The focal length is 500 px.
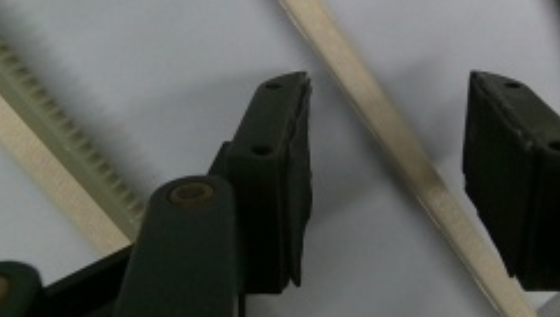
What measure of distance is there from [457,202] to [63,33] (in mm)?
88

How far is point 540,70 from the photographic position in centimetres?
10.8

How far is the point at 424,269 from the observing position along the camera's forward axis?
0.116m

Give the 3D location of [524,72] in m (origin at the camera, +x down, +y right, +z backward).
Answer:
(-0.020, 0.056, -0.108)

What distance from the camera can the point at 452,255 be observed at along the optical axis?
116 mm

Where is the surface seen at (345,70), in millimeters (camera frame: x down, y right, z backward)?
(-18, 14, -104)

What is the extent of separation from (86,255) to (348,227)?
0.175 ft

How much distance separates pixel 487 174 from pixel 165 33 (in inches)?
2.62

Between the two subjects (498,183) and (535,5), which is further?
(535,5)

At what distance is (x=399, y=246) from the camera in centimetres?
11.4

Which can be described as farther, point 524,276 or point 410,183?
point 410,183

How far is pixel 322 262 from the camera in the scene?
0.371ft

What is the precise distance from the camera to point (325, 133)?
0.107 m

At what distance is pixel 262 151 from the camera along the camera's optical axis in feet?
0.245

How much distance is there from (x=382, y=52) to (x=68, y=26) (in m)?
0.062

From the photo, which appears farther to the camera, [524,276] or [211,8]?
[211,8]

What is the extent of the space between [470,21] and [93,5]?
0.252ft

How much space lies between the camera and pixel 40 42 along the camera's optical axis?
0.327ft

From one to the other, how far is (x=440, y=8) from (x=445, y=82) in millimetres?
16

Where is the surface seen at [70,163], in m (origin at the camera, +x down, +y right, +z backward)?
(0.001, -0.039, -0.103)

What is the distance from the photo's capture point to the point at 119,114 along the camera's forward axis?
10.3 cm
